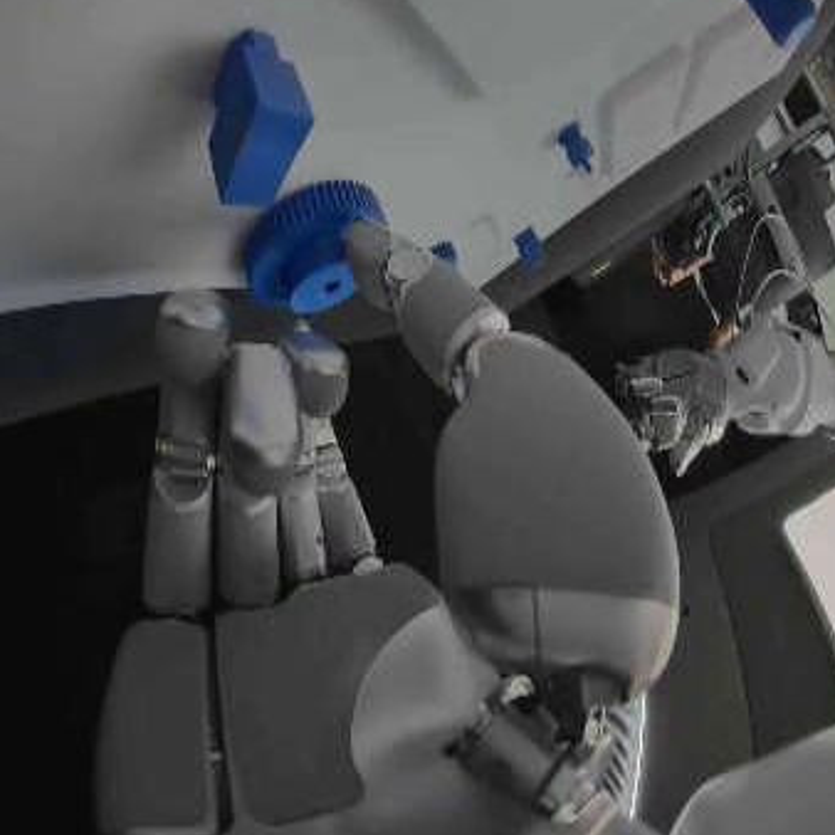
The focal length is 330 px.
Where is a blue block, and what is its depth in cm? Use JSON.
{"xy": [263, 112], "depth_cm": 4.8}
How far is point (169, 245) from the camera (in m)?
0.097
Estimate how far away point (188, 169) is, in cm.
7.7
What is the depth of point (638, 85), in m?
0.109
